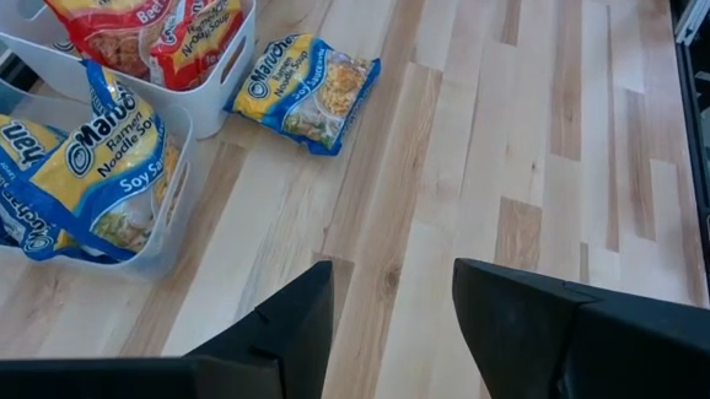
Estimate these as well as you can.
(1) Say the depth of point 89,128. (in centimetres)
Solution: 25.5 centimetres
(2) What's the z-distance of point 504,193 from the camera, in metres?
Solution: 0.424 metres
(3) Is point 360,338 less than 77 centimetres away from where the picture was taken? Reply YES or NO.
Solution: YES
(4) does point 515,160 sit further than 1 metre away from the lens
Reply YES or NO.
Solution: NO
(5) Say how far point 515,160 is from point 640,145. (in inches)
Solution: 7.0 inches
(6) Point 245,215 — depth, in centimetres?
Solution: 37.2 centimetres
